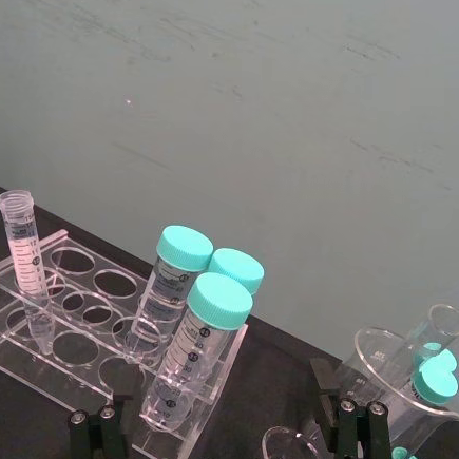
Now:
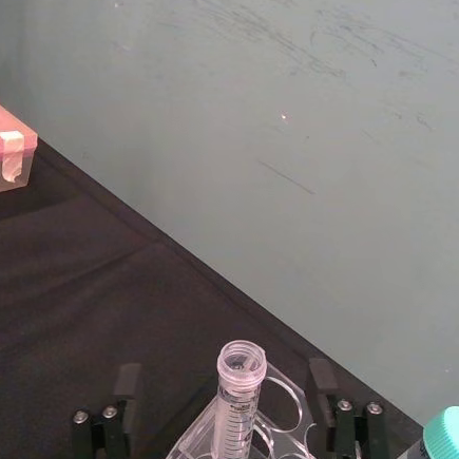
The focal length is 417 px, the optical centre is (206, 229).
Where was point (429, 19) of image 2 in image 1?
[227, 10]
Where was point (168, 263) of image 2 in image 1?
hidden
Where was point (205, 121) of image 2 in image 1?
[60, 114]
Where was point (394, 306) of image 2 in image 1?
[246, 253]
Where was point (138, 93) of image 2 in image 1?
out of view
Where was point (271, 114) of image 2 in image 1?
[118, 100]
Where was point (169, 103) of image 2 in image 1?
[24, 100]
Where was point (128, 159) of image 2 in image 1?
out of view
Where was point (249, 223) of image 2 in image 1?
[115, 202]
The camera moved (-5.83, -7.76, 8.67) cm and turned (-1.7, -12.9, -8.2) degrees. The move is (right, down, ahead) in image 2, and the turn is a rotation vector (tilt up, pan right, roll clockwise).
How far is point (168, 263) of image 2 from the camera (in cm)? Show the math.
Match in image 1: hidden, so can't triangulate
Depth ≈ 37.9 cm
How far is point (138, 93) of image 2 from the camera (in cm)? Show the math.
Match in image 1: out of view, so can't triangulate
Depth ≈ 77.8 cm
